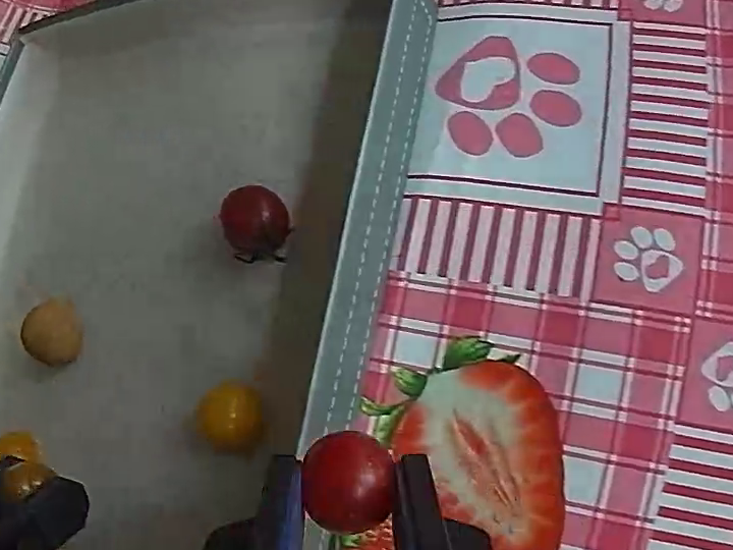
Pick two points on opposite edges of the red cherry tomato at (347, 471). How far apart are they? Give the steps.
Real size ≈ 2.0 cm
Edge pixels: (347, 430), (347, 534)
Size in pixels = 534 − 430 = 104 px
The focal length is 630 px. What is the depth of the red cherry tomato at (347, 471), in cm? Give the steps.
Depth = focal length × real size / size in pixels = 630 × 2.0 / 104 = 12.1 cm
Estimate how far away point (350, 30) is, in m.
0.210
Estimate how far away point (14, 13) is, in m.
0.291
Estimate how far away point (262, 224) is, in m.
0.188
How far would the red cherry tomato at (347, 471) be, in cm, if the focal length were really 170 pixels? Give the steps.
Depth = focal length × real size / size in pixels = 170 × 2.0 / 104 = 3.3 cm
